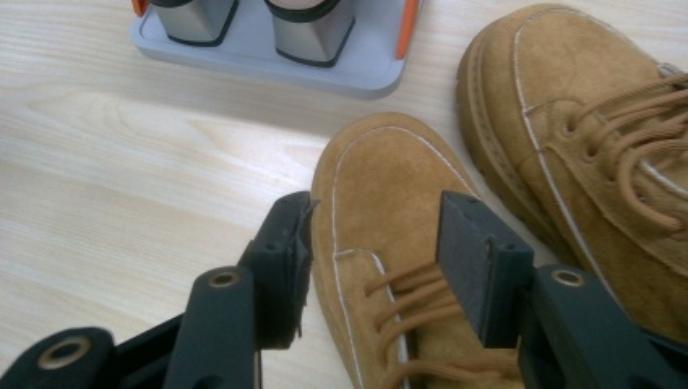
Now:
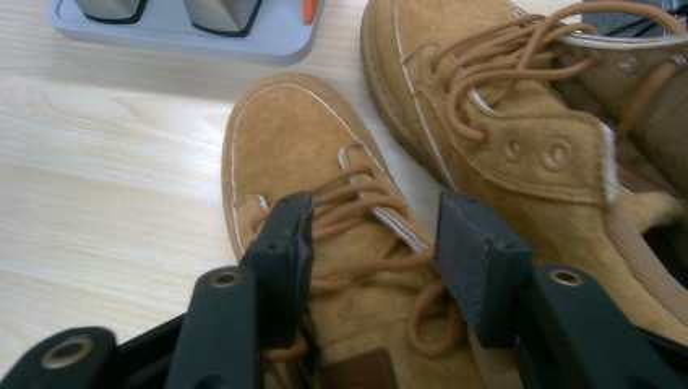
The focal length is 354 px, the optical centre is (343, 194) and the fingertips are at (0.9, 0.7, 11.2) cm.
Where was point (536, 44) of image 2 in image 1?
out of view
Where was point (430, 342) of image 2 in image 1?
out of view
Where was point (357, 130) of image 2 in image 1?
[469, 182]
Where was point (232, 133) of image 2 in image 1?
[333, 177]
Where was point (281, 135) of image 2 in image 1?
[394, 186]
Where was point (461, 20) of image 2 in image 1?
[598, 72]
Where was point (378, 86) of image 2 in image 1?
[482, 132]
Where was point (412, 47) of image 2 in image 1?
[539, 98]
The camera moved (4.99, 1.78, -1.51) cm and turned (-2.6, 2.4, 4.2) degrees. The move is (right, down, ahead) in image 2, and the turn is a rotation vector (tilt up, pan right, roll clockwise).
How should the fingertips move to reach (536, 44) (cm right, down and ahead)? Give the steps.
Match in image 1: out of view, so can't triangulate
Depth: about 16.0 cm
Right of the camera = (x - centre x) * depth / focal length = (536 - 343) * 16.0 / 354 = 8.7 cm
Down from the camera = (y - centre y) * depth / focal length = (44 - 194) * 16.0 / 354 = -6.8 cm
Offset = (right, down, depth) - fingertips = (8.7, -6.8, 16.0) - (0.9, 0.7, 11.2) = (7.8, -7.5, 4.8) cm
Would the fingertips close on that exact spot? no
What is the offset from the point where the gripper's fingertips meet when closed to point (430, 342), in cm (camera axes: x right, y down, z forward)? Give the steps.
Match in image 1: out of view, so can't triangulate
Depth: about 12.9 cm
Right of the camera = (x - centre x) * depth / focal length = (430 - 343) * 12.9 / 354 = 3.2 cm
Down from the camera = (y - centre y) * depth / focal length = (342 - 194) * 12.9 / 354 = 5.4 cm
Offset = (right, down, depth) - fingertips = (3.2, 5.4, 12.9) - (0.9, 0.7, 11.2) = (2.3, 4.7, 1.7) cm
Would the fingertips close on that exact spot? no
